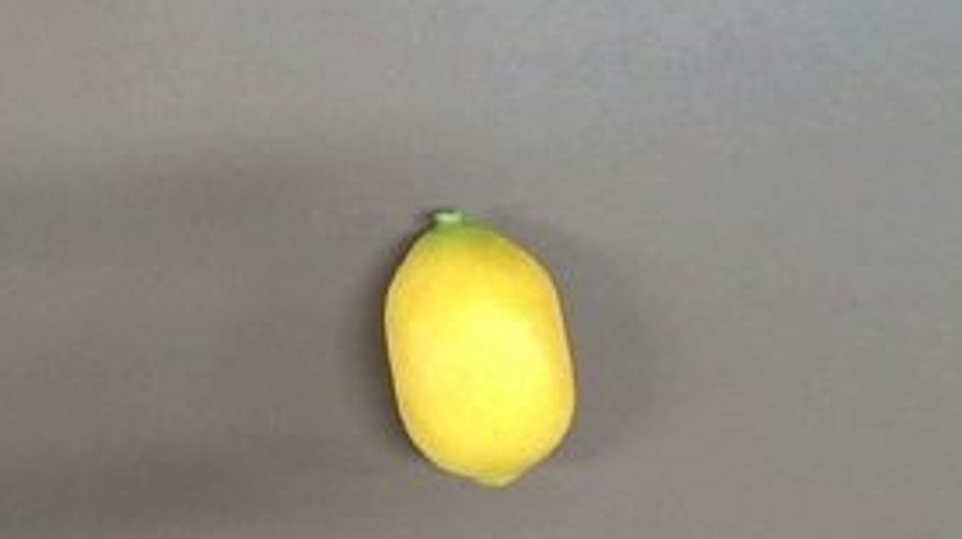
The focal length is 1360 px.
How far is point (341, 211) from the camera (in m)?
0.479
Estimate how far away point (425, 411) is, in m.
0.447
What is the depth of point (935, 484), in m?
0.490
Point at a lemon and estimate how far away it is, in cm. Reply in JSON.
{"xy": [477, 327], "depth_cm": 42.7}
